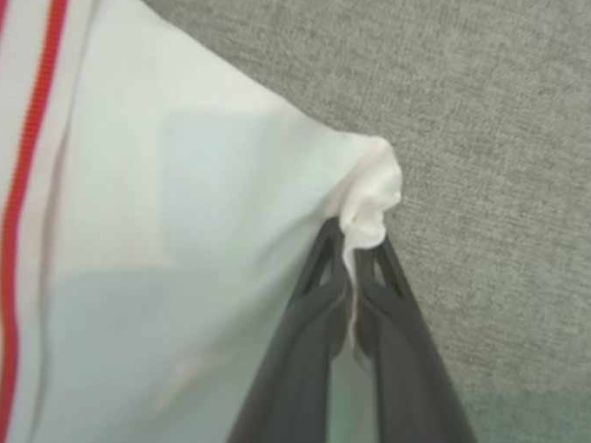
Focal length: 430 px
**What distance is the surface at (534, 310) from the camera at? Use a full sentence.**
The distance between the lens and the surface at (534, 310) is 0.101m.

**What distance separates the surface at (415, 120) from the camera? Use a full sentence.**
From the viewpoint of this photo, the surface at (415, 120) is 0.096m away.

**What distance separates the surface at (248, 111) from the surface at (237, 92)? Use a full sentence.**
A straight line from the surface at (248, 111) to the surface at (237, 92) would be 0.005m long.

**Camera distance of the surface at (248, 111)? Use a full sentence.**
Along the camera's viewing axis, the surface at (248, 111) is 0.093m out.

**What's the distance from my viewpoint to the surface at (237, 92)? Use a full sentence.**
The depth at the surface at (237, 92) is 0.093m.

